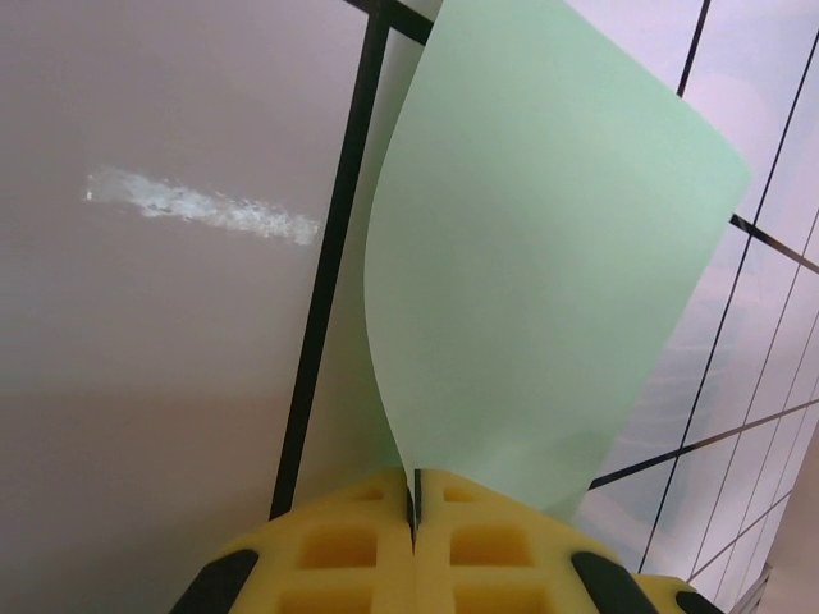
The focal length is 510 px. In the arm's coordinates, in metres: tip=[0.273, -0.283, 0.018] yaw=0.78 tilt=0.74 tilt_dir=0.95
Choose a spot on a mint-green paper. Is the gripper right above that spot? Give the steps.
Mint-green paper: pixel (556, 201)
Where the gripper would land: (383, 471)
Offset right in the picture ≈ 0.048 m
Offset up in the picture ≈ 0.048 m
Picture right, in the arm's axes = (cos(yaw), sin(yaw)) = (cos(0.78), sin(0.78)) = (0.711, 0.703)
Picture up, in the arm's axes = (-sin(yaw), cos(yaw)) = (-0.703, 0.711)
Move = offset right × picture right + offset up × picture up = 0.048 × (0.711, 0.703) + 0.048 × (-0.703, 0.711) = (0.000, 0.068) m
Target = tip + move = (0.273, -0.283) + (0.000, 0.068) = (0.273, -0.215) m
Distance to move = √(0.000² + 0.068²) = 0.068 m
Lined up (within 0.02 m)? 0.068 ≥ 0.02, so no
